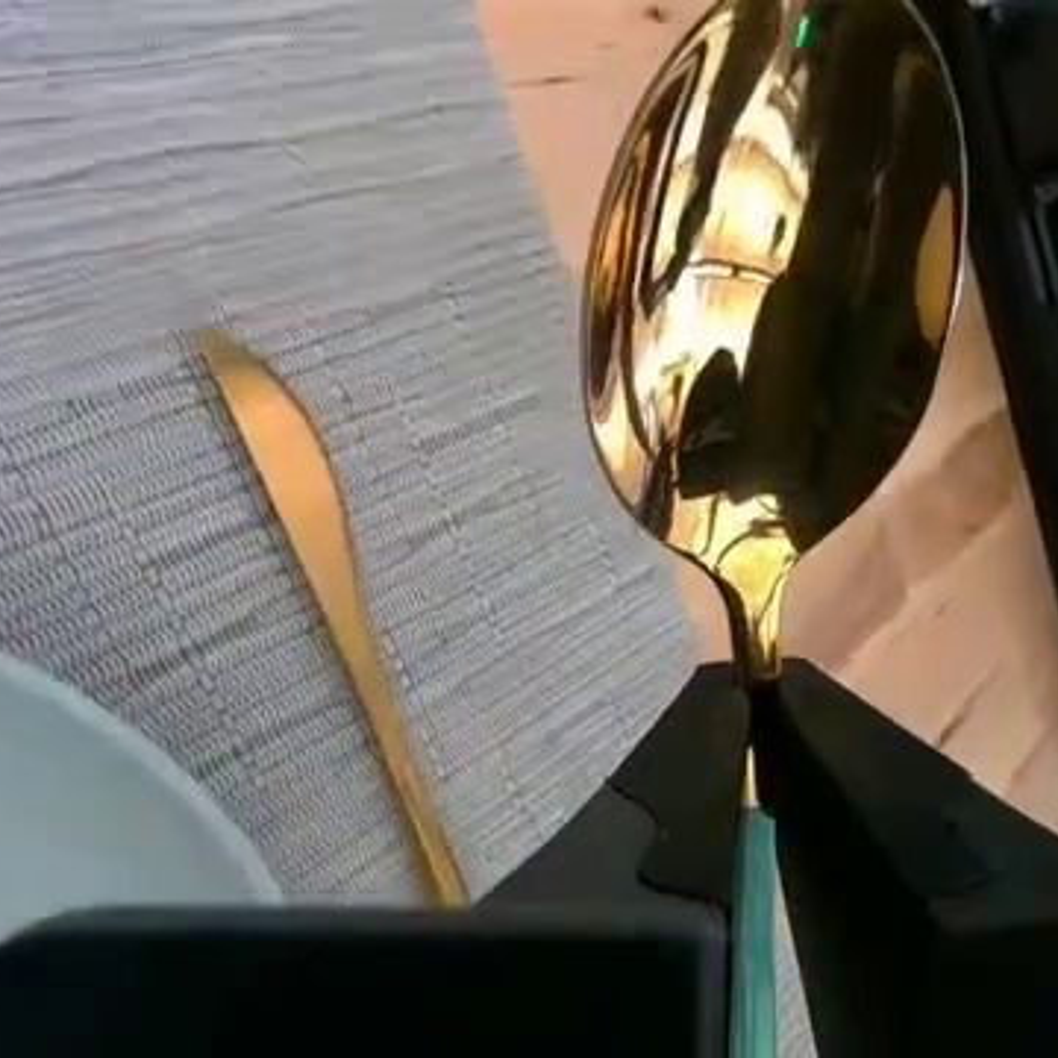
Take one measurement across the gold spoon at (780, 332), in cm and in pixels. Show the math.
Real size ≈ 4.0 cm
Edges: (587, 280), (936, 375)
Size in the image = √((936 − 587)² + (375 − 280)²) = 362 px
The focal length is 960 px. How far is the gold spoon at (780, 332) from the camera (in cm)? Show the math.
Depth = focal length × real size / size in the image = 960 × 4.0 / 362 = 10.6 cm
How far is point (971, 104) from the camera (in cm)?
30.8
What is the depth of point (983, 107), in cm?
30.8
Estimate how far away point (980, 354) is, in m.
0.333
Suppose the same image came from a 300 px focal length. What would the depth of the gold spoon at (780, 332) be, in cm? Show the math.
Depth = focal length × real size / size in the image = 300 × 4.0 / 362 = 3.3 cm
